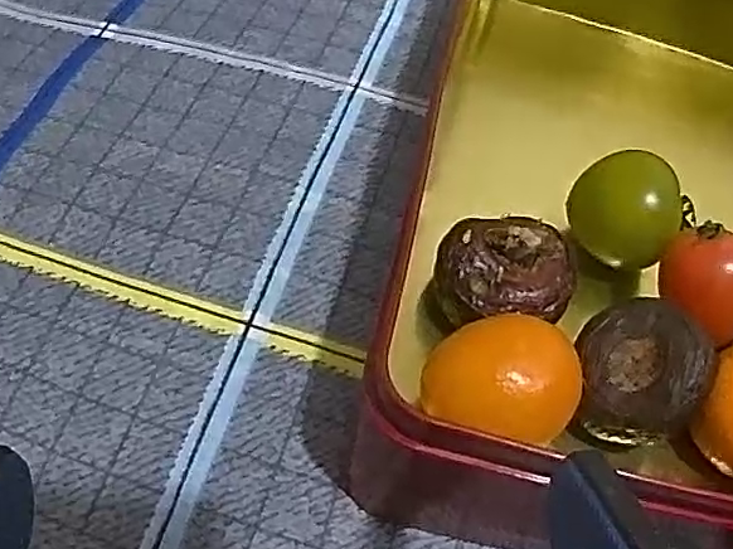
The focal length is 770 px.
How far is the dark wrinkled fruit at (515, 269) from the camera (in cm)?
21.4
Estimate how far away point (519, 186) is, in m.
0.252
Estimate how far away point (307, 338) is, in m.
0.213
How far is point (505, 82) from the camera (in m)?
0.285
